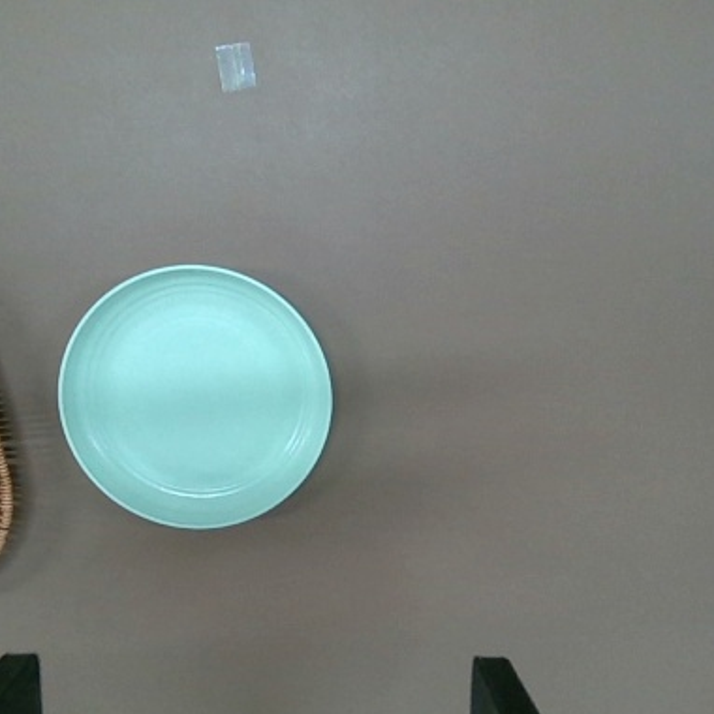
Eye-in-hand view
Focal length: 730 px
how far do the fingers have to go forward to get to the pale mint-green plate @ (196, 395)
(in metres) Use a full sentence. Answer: Along the tool axis, the pale mint-green plate @ (196, 395) sits beyond the tool tip by 0.391 m.
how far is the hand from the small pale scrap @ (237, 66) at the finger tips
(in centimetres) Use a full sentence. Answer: The small pale scrap @ (237, 66) lies roughly 44.7 cm from the fingertips.
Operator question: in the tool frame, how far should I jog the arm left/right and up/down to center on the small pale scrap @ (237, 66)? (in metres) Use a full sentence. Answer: To line the gripper up with the small pale scrap @ (237, 66) in its own frame, it should move 0.037 m left and 0.260 m up.
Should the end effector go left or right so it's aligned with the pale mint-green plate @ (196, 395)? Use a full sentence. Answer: For alignment with the pale mint-green plate @ (196, 395), the direction of travel is left.
